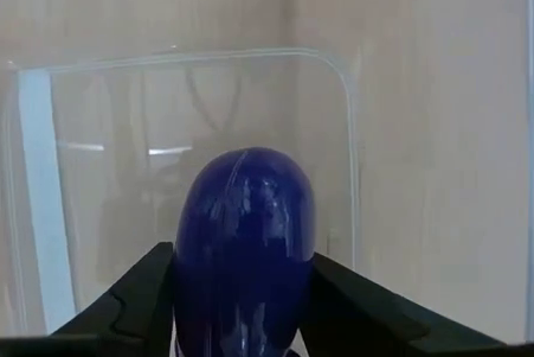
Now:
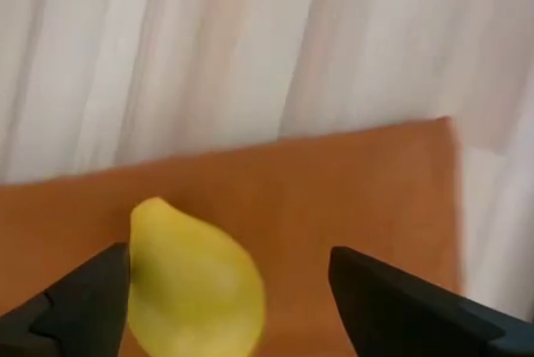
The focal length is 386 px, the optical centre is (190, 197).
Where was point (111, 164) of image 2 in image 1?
out of view
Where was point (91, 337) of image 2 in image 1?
on the gripper
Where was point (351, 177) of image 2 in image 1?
out of view
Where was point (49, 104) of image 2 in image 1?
out of view
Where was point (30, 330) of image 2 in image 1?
on the gripper
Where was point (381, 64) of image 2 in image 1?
out of view
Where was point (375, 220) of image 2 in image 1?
out of view
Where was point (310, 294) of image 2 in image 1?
out of view
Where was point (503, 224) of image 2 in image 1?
out of view
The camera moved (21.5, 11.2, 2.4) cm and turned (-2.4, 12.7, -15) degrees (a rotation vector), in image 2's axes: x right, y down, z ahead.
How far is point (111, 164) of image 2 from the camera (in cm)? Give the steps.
Same point in image 1: out of view, so can't triangulate
Estimated depth: about 14.3 cm
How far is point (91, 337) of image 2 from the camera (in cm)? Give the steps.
Same point in image 1: it moves with the camera, so can't triangulate
Estimated depth: about 7.4 cm
